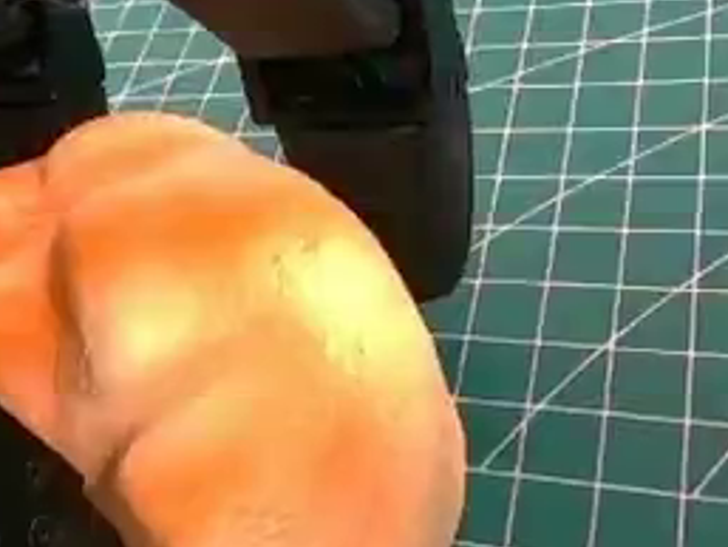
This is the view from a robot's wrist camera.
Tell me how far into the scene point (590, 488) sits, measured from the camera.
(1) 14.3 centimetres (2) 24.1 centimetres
1
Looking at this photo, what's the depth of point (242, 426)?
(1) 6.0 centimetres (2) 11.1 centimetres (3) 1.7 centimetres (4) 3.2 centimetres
2
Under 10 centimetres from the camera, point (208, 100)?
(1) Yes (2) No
2
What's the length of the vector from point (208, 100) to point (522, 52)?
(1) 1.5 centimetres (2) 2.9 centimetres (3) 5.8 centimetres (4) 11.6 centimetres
3
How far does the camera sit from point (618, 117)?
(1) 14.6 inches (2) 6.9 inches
2
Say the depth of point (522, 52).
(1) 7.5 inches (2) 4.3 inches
1
